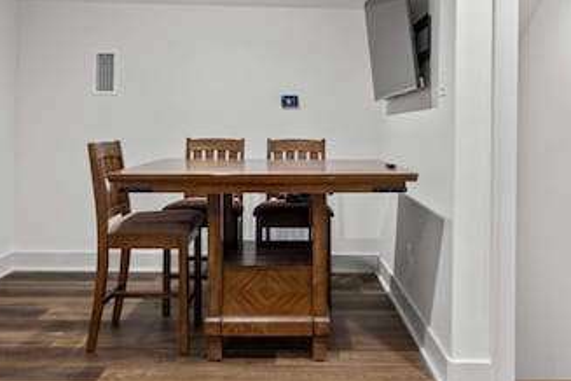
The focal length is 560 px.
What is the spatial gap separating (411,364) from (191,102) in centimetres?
257

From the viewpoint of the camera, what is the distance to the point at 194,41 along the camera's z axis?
429 centimetres

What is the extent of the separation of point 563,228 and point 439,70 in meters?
1.66

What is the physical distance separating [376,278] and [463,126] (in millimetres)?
2141

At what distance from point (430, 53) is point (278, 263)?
1245 millimetres

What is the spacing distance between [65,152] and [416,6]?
2.86 meters

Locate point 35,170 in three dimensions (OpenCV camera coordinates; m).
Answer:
(-1.93, -0.16, 4.34)

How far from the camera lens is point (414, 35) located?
9.09ft

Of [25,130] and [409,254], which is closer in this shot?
[409,254]

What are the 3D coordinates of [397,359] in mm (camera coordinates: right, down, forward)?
(524, 777, 2766)

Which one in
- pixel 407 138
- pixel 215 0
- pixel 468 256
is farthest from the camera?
pixel 215 0

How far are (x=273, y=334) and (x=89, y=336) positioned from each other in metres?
0.90

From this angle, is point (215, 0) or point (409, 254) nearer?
point (409, 254)

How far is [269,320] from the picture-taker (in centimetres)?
271

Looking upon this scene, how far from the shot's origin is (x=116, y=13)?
4.23 meters

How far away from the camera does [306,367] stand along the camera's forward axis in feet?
8.71

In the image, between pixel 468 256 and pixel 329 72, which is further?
pixel 329 72

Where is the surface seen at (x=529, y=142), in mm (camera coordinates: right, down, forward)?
(1531, -309, 3528)

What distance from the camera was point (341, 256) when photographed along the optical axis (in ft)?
14.7

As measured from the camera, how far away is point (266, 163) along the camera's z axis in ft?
10.5

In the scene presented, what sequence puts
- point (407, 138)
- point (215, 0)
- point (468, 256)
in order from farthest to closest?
point (215, 0), point (407, 138), point (468, 256)

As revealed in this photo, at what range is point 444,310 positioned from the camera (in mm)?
2516

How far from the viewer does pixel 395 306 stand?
3549mm
